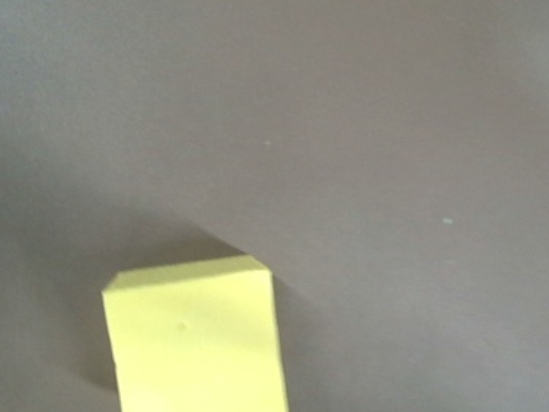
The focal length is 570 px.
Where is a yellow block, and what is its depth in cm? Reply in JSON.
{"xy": [191, 325], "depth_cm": 20.6}
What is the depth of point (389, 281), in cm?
29.0
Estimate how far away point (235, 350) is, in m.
0.211
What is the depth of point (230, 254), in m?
0.269
